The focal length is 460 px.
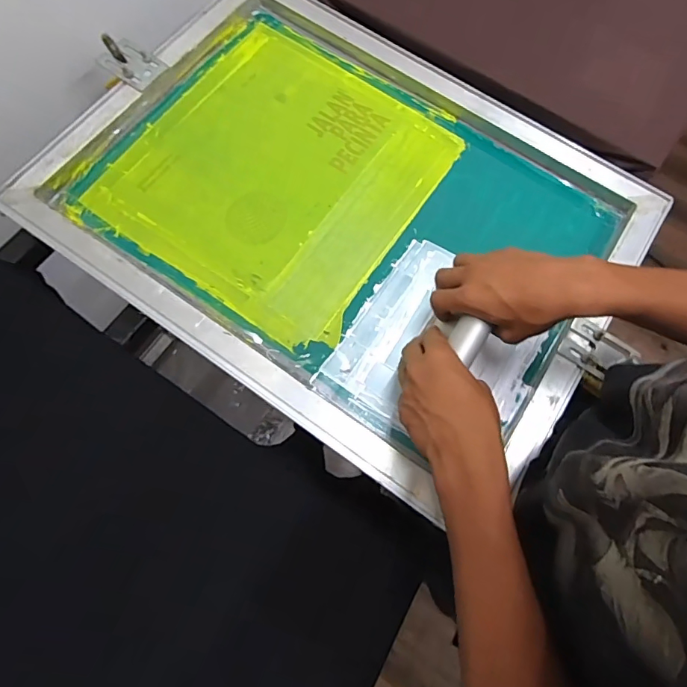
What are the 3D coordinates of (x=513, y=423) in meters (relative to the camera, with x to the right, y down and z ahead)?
(0.186, 0.085, 0.494)

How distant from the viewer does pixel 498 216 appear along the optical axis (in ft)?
1.799

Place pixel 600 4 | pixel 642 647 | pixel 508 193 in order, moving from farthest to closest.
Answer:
pixel 600 4
pixel 508 193
pixel 642 647

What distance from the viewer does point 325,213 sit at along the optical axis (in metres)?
0.565

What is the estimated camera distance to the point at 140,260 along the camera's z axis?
572 millimetres

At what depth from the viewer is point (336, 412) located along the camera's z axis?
1.607ft

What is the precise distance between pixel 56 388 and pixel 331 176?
0.463 meters

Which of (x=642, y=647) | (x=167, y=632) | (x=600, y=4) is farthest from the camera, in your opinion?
(x=600, y=4)

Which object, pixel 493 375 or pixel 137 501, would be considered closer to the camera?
pixel 493 375

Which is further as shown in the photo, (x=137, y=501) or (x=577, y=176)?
(x=137, y=501)

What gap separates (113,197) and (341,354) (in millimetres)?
345

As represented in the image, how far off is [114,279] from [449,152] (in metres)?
0.426

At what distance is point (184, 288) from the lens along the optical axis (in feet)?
1.842

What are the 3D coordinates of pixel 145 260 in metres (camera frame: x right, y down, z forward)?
(-0.227, -0.102, 0.572)

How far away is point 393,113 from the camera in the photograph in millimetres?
587

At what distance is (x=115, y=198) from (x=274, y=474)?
0.415 m

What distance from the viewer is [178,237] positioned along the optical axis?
578 millimetres

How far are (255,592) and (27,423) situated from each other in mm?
357

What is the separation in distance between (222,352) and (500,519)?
1.078 feet

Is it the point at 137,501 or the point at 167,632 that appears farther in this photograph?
the point at 137,501

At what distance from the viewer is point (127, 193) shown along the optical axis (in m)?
0.596

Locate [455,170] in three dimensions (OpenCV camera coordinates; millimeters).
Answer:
(145, -226, 561)

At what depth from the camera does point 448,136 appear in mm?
573
